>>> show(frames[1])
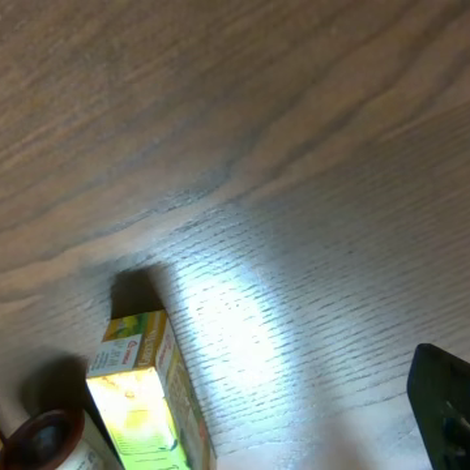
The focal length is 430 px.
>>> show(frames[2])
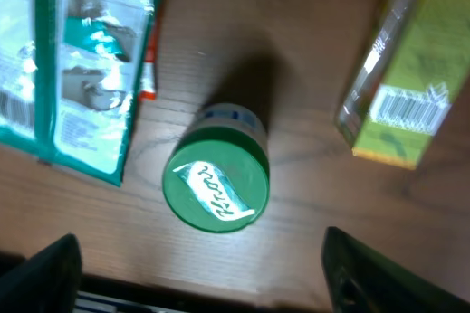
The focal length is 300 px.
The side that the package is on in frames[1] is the left.
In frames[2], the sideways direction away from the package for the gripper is left.
